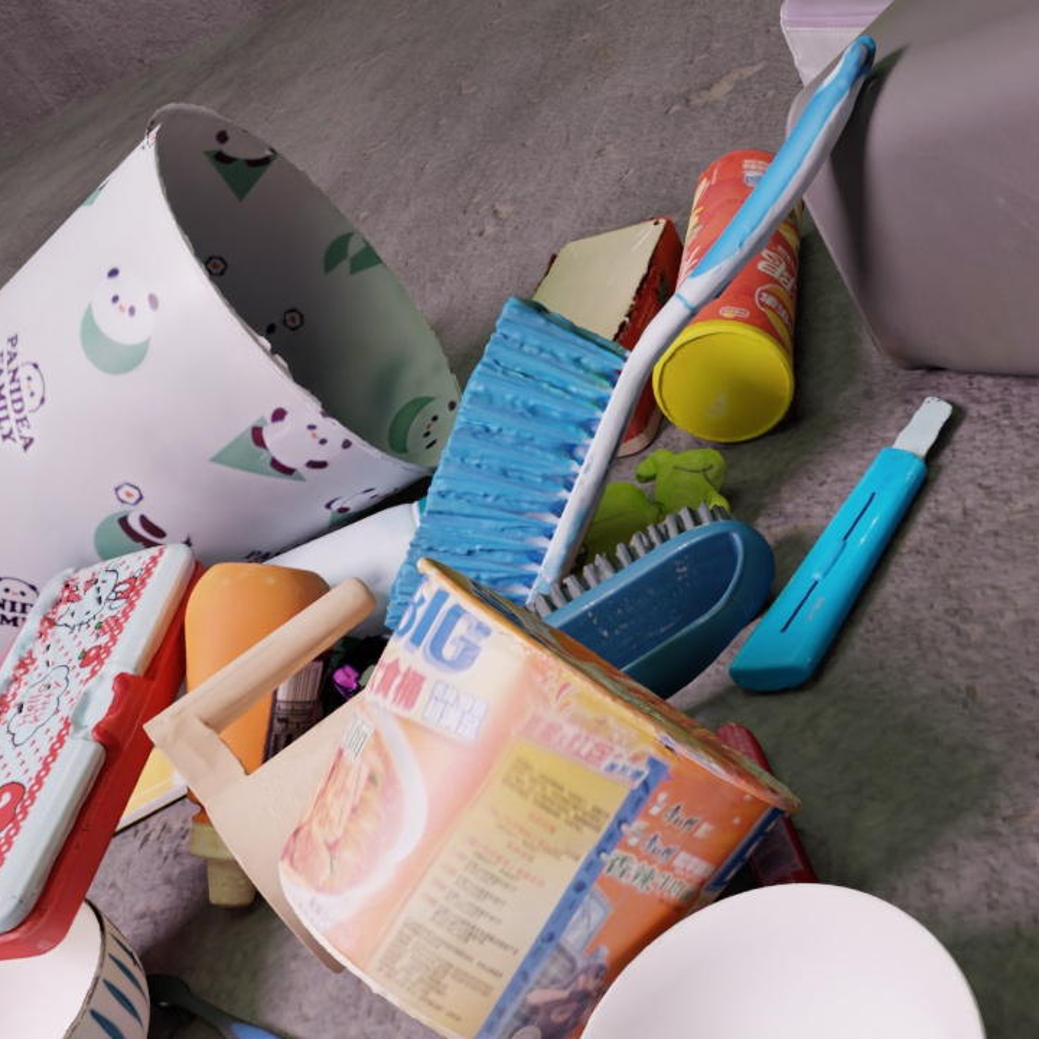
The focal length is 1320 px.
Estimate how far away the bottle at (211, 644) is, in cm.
58.9
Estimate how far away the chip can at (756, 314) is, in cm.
74.6
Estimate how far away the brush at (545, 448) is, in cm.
57.9
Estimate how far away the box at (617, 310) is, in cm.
77.6
